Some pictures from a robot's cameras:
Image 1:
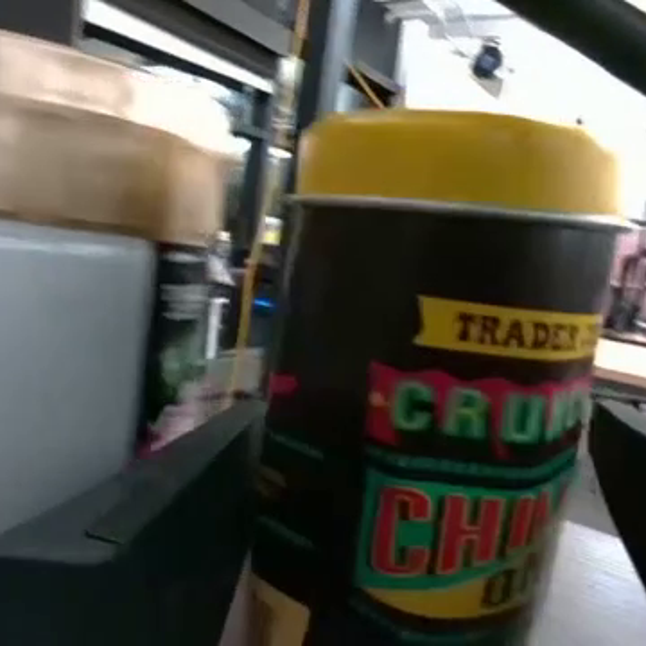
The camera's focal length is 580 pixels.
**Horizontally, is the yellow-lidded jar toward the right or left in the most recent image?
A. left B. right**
B

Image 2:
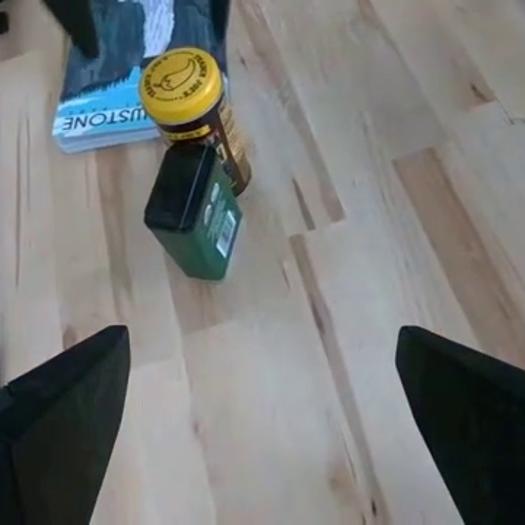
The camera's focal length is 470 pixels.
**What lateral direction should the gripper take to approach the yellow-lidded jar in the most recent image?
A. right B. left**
B

